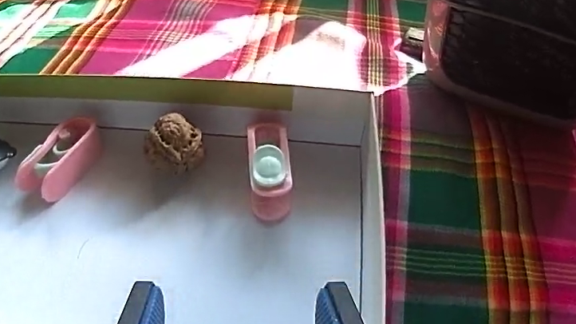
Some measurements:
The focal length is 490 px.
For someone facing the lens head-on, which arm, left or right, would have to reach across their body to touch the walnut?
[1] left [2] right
1
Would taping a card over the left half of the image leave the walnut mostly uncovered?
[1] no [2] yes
1
